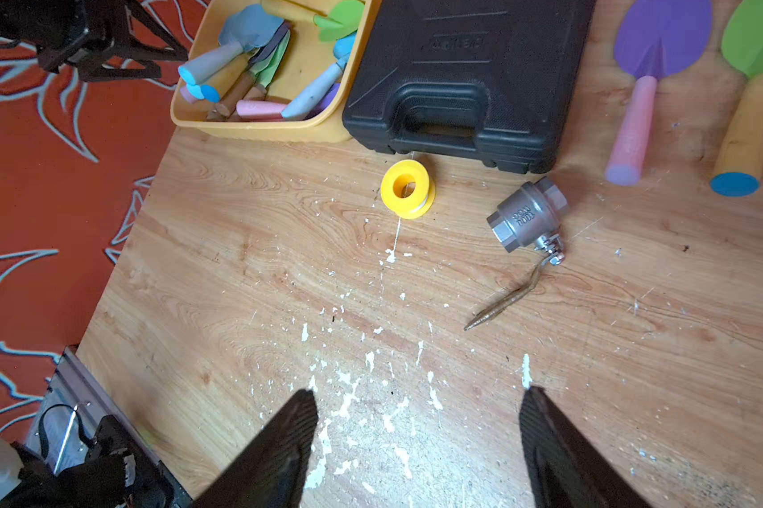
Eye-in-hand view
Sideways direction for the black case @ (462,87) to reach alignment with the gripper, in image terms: left.
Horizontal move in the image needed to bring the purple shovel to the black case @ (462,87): left.
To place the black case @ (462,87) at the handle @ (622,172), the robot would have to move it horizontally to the right in the image.
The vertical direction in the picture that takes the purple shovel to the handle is down.
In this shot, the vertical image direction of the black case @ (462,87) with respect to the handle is up.
